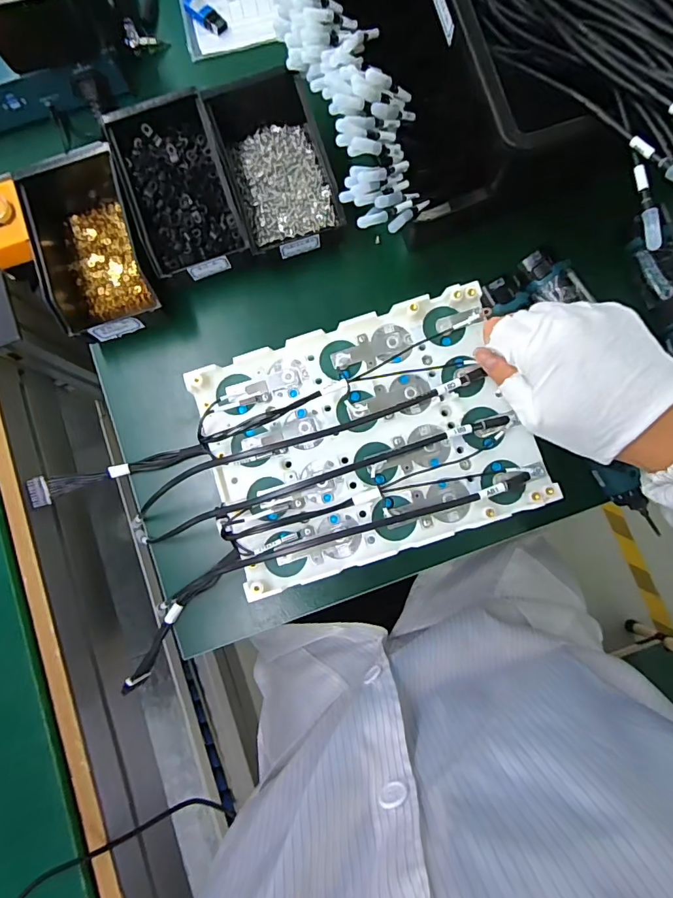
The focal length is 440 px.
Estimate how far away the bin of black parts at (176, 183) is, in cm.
47.6
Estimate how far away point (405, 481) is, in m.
0.320
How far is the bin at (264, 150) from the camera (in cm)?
47.6
